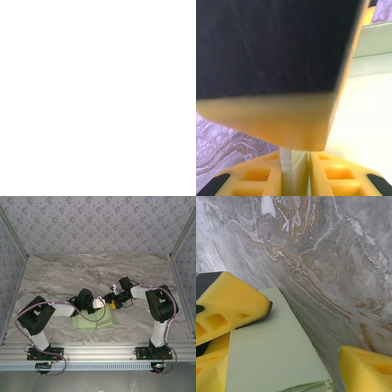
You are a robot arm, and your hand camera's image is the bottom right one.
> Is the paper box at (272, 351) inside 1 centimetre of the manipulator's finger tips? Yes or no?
no
